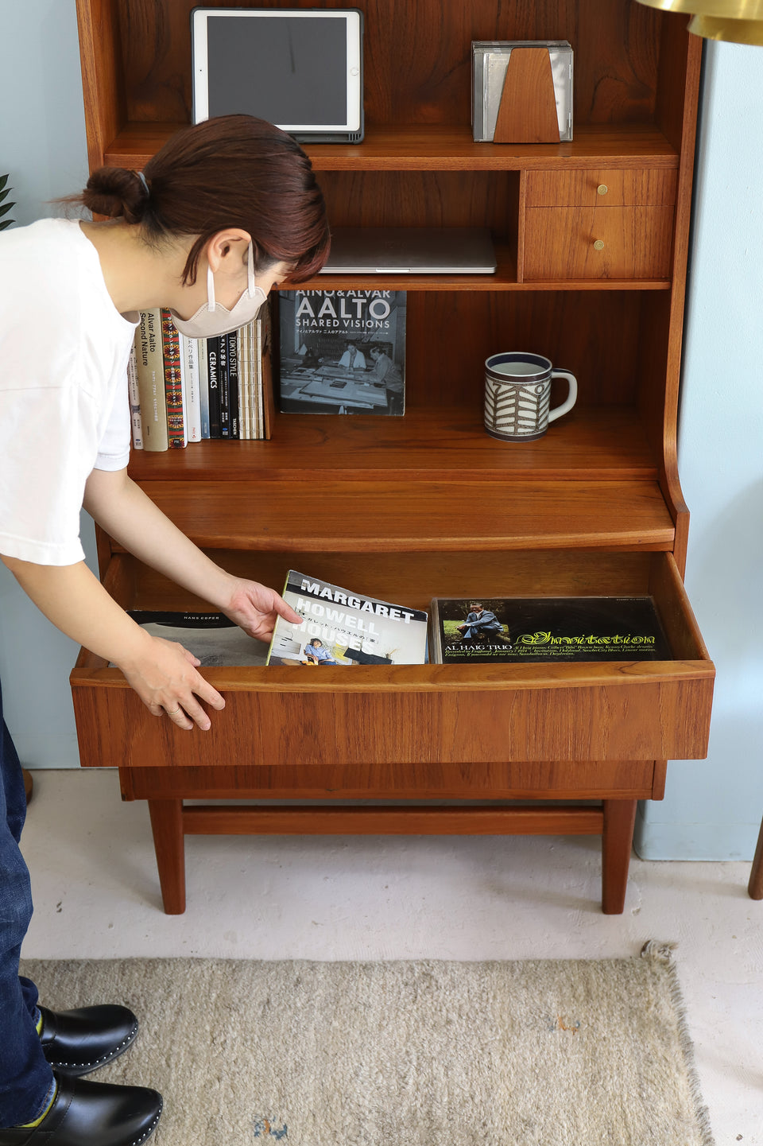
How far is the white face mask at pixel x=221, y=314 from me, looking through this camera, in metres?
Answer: about 2.003 metres
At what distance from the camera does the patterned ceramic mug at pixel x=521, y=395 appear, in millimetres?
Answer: about 2473 millimetres
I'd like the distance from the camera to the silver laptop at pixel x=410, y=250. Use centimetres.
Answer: about 239.6 centimetres
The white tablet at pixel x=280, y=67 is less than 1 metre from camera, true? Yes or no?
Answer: no
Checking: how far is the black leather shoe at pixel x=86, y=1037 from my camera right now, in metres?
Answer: about 2.361 metres
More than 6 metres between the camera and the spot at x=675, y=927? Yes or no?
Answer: no
